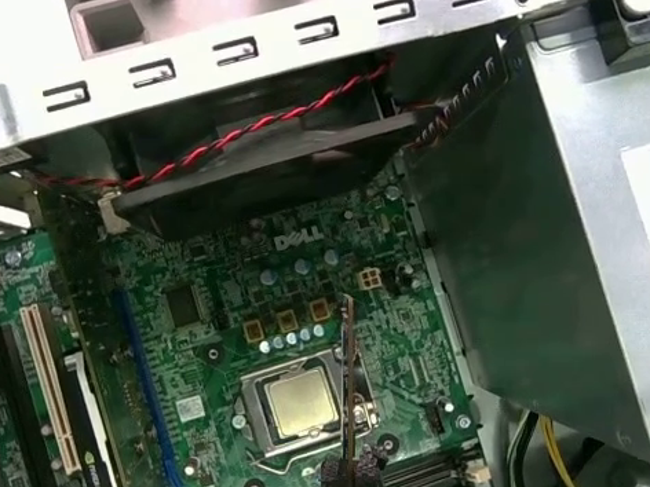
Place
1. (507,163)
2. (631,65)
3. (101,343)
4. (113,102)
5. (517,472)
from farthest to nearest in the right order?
(517,472) > (101,343) > (507,163) > (631,65) > (113,102)

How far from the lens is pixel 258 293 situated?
11.42 inches

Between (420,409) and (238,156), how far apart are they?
19.7 cm

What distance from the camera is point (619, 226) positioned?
0.164 meters

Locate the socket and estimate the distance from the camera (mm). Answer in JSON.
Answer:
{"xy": [296, 405], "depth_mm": 282}

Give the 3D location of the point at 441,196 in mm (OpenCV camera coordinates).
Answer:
(58, -23, 273)

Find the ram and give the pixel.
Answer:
(347,370)

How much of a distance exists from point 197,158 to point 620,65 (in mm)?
130

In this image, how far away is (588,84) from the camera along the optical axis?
168 millimetres

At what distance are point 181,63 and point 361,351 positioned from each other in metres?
0.195

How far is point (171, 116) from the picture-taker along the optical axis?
0.150 meters

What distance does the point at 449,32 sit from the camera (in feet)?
0.497

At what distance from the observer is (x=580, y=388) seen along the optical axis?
19.1cm

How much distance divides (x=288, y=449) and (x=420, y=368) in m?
0.083

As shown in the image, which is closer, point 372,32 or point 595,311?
point 372,32

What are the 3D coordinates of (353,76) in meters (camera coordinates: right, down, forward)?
(0.008, -0.048, 0.159)

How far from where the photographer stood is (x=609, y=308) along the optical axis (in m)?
0.162

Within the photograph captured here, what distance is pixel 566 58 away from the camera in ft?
0.551

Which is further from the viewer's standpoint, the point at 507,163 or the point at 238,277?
the point at 238,277
